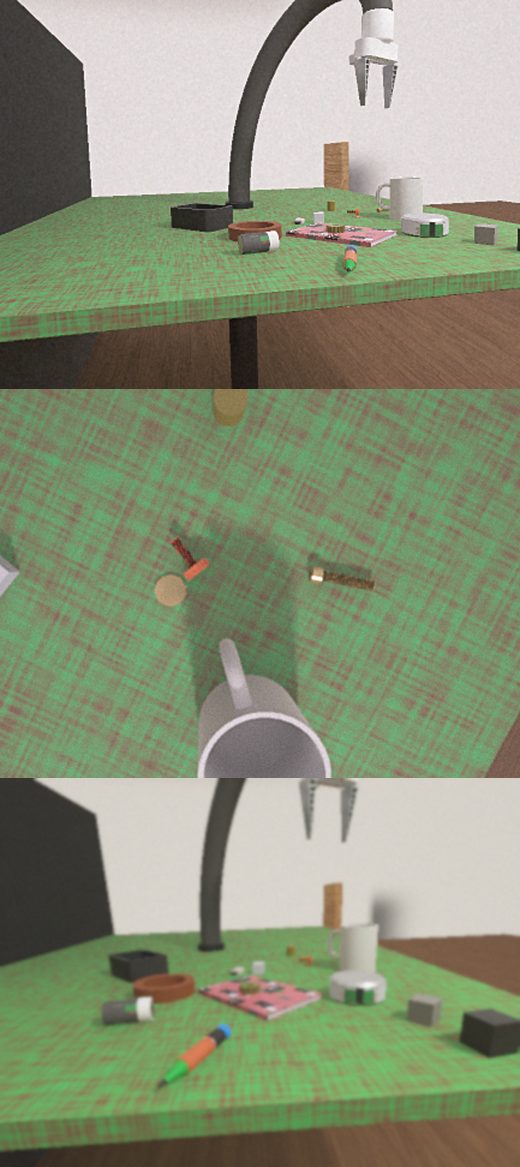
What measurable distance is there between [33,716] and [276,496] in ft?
0.786

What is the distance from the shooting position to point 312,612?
1.269 ft

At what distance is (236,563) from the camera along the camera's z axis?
1.244ft

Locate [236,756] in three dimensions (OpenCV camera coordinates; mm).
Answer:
(-18, 128, 380)

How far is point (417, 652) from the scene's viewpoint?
0.397 metres

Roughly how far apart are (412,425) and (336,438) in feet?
0.180

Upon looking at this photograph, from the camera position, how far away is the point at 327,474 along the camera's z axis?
1.261ft

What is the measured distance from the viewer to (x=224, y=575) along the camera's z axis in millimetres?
379

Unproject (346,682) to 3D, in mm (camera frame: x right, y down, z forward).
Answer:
(63, 73, 391)

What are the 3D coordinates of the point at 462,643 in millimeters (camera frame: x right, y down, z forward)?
(147, 45, 400)

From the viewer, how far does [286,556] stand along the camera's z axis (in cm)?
38.3

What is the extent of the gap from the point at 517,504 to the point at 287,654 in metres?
0.197

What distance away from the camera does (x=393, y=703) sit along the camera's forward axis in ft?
1.299

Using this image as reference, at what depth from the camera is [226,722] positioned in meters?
0.287

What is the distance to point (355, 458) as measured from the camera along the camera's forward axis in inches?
15.20
